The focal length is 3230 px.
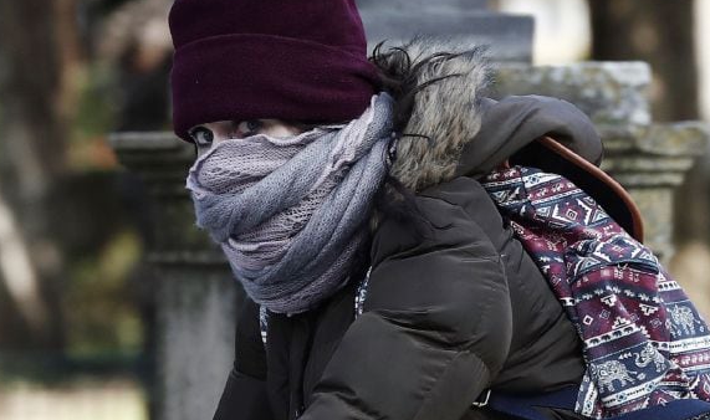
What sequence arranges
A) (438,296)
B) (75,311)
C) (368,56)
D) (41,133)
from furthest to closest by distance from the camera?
(75,311)
(41,133)
(368,56)
(438,296)

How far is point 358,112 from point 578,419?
0.57 meters

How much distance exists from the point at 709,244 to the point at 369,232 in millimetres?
19310

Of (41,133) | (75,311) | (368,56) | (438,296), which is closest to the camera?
(438,296)

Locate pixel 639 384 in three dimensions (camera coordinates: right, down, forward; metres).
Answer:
(0.40, 0.25, 4.54)

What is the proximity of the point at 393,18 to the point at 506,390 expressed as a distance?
10.1 feet

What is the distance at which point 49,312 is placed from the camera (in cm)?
2852

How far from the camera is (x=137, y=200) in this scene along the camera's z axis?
1811 cm

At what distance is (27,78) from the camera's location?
28.0 meters

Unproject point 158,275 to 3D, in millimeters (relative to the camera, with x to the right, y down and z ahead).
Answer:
(-531, 176, 8721)

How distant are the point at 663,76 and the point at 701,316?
17.5 m

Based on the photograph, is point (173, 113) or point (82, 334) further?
point (82, 334)

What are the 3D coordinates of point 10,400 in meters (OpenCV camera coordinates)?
(-2.04, 1.13, 19.15)

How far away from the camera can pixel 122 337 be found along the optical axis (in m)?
37.0

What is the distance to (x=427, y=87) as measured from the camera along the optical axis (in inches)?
187

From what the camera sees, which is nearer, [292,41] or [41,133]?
[292,41]

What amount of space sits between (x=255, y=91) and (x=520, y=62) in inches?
122

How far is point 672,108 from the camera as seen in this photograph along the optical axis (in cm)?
2246

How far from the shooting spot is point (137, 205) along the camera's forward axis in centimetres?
1829

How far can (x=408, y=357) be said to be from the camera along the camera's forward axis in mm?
4223

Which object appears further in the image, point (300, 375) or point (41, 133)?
point (41, 133)

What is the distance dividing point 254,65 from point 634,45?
16245 millimetres

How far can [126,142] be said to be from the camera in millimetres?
8191
